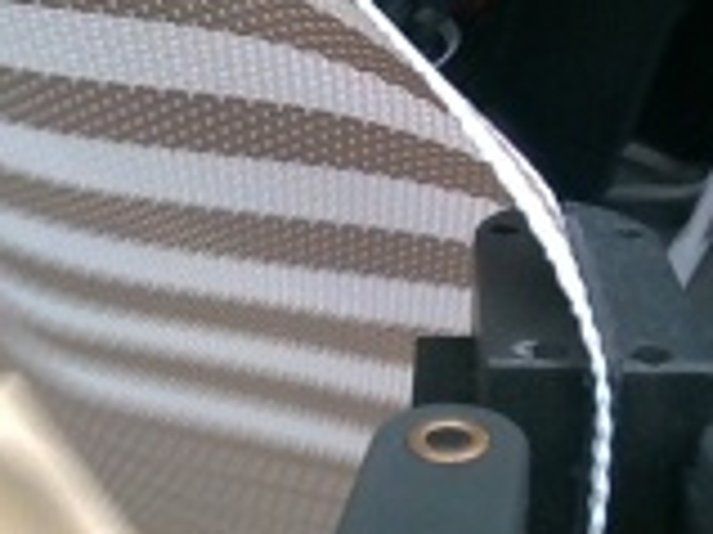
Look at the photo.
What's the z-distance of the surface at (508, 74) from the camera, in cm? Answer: 203.9cm
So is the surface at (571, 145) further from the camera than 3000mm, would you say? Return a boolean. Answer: false
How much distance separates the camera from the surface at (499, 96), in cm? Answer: 209.2cm
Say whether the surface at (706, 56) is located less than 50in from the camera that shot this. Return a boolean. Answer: false
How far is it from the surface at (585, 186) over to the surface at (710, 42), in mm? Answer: 535mm
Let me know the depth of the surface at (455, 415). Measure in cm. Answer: 7.3cm
